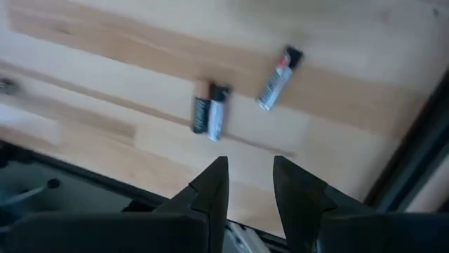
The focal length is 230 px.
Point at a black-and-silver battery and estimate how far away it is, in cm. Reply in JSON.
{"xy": [290, 59], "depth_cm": 16.7}
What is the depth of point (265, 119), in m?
0.197
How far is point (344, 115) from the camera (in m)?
0.181
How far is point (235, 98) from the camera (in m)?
0.195
